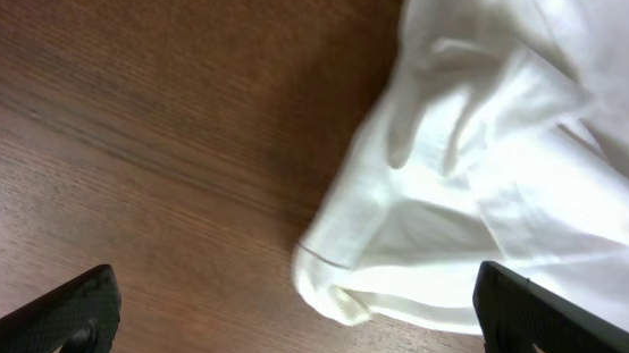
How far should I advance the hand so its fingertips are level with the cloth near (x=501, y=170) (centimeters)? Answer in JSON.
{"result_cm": 7.7}

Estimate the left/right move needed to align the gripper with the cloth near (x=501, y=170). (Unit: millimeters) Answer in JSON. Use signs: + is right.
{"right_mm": 93}

